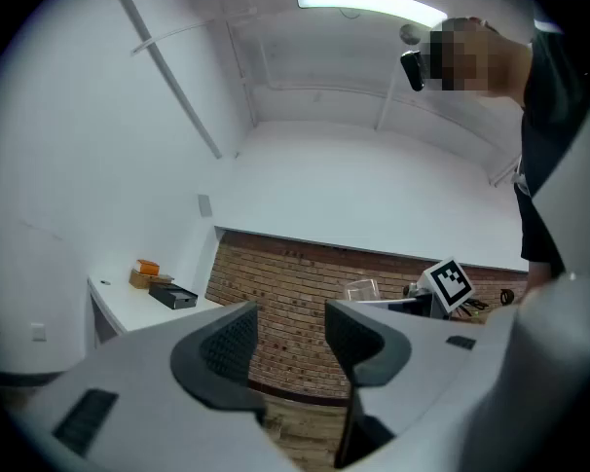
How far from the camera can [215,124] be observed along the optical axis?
1128 millimetres

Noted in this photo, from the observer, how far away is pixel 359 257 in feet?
4.14

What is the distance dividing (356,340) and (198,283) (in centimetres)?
151.2

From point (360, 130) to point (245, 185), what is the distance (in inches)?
64.51

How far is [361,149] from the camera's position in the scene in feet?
4.87

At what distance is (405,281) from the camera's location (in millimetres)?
1149

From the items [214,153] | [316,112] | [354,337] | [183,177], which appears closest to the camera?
[354,337]

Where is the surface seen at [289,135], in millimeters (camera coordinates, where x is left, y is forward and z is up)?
(65, 1648, 1277)

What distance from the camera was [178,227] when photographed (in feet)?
3.50

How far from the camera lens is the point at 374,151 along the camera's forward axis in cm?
146.3

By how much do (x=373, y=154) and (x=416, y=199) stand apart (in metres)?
0.70

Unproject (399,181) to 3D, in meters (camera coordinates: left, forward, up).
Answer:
(-1.103, 1.308, 0.571)

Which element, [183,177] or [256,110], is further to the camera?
[256,110]

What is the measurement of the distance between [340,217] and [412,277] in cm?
90.8

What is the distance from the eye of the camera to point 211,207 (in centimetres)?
127.3

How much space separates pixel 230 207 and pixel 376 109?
212.1cm

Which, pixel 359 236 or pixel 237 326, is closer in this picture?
pixel 237 326

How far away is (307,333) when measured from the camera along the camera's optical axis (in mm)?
1098

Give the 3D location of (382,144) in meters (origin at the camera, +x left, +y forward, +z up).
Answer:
(-1.088, 1.498, 1.136)

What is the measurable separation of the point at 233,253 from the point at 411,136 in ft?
9.14

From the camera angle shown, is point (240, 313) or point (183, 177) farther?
point (183, 177)

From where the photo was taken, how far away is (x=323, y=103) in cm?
145.7

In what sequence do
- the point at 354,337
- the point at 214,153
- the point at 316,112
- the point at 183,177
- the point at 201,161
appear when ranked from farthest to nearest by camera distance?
the point at 316,112
the point at 214,153
the point at 201,161
the point at 183,177
the point at 354,337
